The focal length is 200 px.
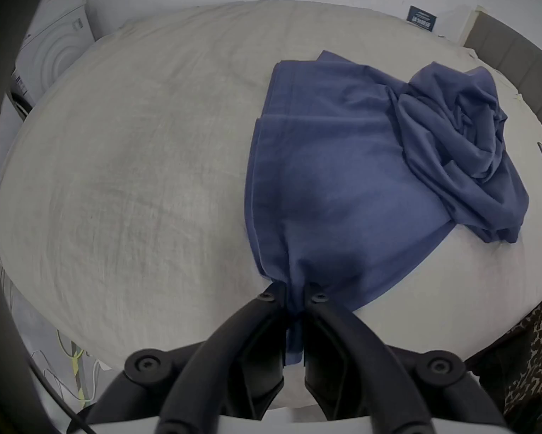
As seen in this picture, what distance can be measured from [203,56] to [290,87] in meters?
0.176

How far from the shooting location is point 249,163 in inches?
5.87

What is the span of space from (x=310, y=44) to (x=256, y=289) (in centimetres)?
35.3

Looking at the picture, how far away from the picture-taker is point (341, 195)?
5.35 inches

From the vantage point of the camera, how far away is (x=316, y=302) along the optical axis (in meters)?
0.084

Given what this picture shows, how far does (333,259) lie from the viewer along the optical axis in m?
0.120

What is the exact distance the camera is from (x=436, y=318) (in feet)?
0.353

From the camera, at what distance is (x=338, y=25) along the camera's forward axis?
30.2 cm

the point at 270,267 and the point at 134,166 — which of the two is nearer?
the point at 270,267

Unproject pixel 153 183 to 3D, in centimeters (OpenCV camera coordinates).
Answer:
(-9.8, -2.6, 14.8)

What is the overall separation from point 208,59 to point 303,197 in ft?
0.855

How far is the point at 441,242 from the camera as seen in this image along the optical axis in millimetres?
127

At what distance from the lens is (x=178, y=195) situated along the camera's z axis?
0.470ft

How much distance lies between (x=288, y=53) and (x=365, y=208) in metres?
0.254

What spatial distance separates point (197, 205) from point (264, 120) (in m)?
0.090

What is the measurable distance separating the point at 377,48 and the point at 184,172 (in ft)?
1.341

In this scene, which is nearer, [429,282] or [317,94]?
[429,282]

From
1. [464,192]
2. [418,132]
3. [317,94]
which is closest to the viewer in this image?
[464,192]

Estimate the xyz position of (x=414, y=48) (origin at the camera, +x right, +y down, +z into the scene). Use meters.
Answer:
(0.348, -0.418, 0.283)

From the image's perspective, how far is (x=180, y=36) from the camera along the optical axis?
0.935 ft

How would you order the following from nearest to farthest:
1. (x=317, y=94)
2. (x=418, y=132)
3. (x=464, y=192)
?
1. (x=464, y=192)
2. (x=418, y=132)
3. (x=317, y=94)

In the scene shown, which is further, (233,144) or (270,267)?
(233,144)

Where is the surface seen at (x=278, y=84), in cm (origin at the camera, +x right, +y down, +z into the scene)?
(0.4, -13.8, 17.8)
